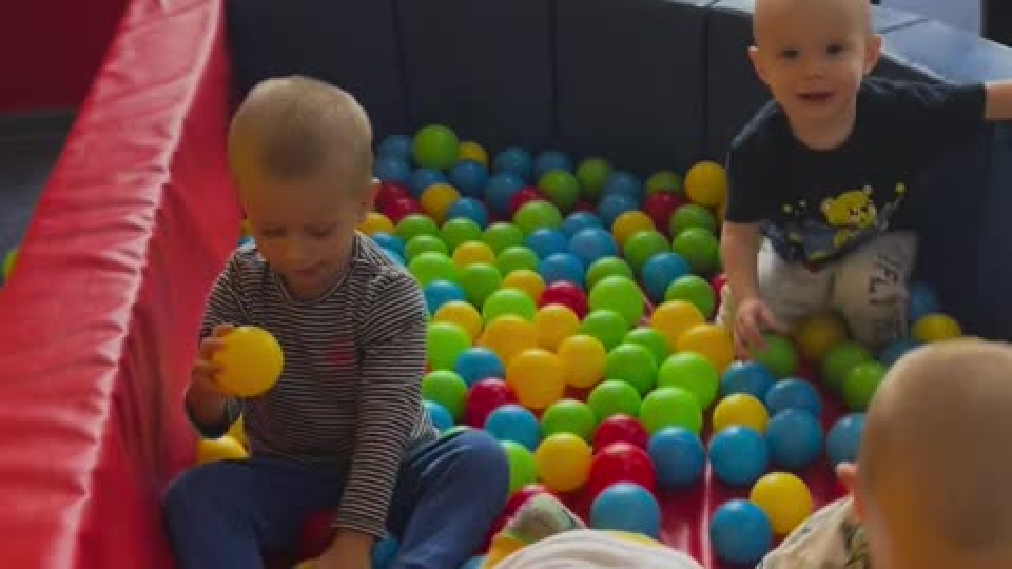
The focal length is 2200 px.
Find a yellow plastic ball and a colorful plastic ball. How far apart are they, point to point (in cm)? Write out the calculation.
Yellow plastic ball: pixel (247, 361), depth: about 197.4 cm
Colorful plastic ball: pixel (627, 511), depth: about 211.3 cm
Offset in the image plane: about 37.9 cm
Depth offset = 211.3 - 197.4 = 13.9 cm
Distance = sqrt(offset in the image plane^2 + depth offset^2) = sqrt(37.9^2 + 13.9^2) = 40.4 cm
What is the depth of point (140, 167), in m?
2.33
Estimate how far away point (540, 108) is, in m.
2.84
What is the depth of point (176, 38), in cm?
267.3
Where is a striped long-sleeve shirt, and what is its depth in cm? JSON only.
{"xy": [336, 374], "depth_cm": 208.4}
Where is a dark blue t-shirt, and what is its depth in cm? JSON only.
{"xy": [846, 171], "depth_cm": 231.2}
